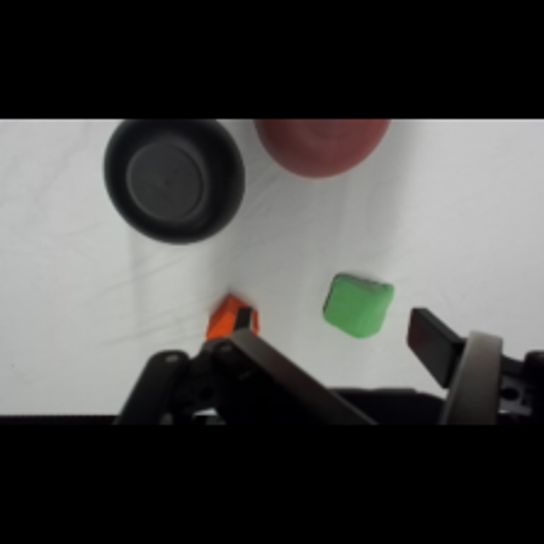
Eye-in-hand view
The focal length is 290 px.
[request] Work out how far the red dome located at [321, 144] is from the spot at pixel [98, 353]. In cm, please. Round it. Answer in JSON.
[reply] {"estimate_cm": 45}
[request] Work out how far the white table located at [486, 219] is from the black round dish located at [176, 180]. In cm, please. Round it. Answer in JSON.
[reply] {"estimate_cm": 44}
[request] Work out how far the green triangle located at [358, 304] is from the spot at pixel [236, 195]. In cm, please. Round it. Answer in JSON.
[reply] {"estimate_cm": 23}
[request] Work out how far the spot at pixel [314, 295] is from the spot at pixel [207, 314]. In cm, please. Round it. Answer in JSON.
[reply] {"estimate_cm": 17}
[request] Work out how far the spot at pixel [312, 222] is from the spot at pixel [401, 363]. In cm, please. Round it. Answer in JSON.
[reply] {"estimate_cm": 31}
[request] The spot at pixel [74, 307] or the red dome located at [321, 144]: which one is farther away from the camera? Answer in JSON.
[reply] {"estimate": "spot at pixel [74, 307]"}
